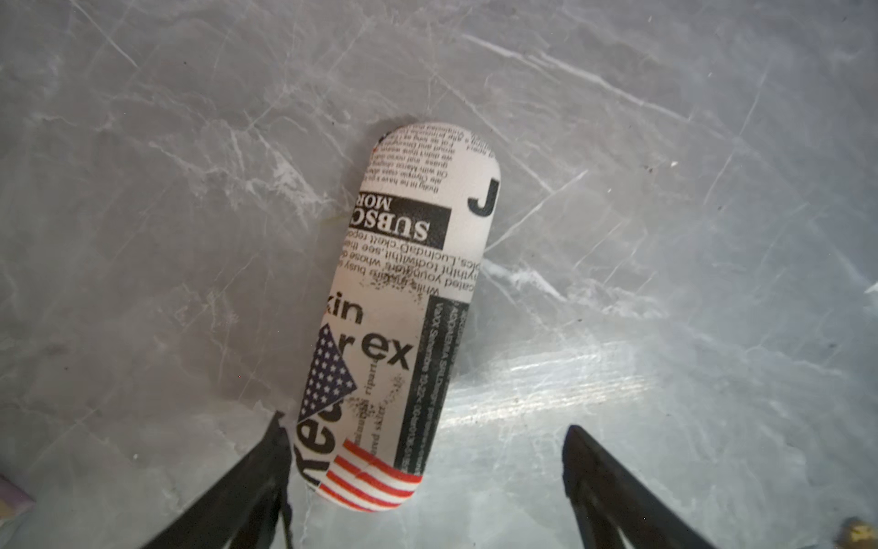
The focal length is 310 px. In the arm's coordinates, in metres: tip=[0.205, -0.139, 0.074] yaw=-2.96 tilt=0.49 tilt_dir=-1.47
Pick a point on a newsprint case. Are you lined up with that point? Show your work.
Newsprint case: at (404, 309)
Going straight down, the gripper lands at: (427, 407)
Error right in the image: about -0.010 m
Error up in the image: about 0.036 m
Image right, in the arm's axes = (cos(yaw), sin(yaw)) = (cos(-2.96), sin(-2.96)) = (-0.984, -0.181)
Image up, in the arm's axes = (-sin(yaw), cos(yaw)) = (0.181, -0.984)
Move = error right * image right + error up * image up = -0.010 * (-0.984, -0.181) + 0.036 * (0.181, -0.984) = (0.016, -0.034) m
New position = tip + move = (0.205, -0.139) + (0.016, -0.034) = (0.221, -0.173) m
Length of the move = sqrt(0.016^2 + (-0.034)^2) = 0.038 m
Lined up (within 0.02 m)? 0.038 >= 0.02, so no
